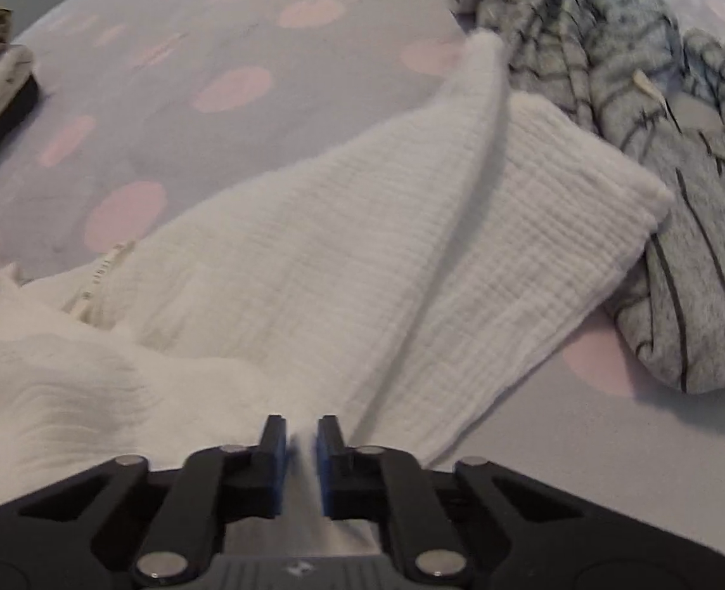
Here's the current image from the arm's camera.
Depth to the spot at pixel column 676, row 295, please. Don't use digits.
Eighteen centimetres
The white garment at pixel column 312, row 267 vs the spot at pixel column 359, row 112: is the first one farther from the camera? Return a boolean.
False
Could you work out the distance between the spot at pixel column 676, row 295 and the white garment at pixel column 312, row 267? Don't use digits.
Seventeen centimetres
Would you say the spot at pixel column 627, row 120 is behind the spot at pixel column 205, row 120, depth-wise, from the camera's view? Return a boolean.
False
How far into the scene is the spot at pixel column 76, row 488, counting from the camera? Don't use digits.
Seven centimetres
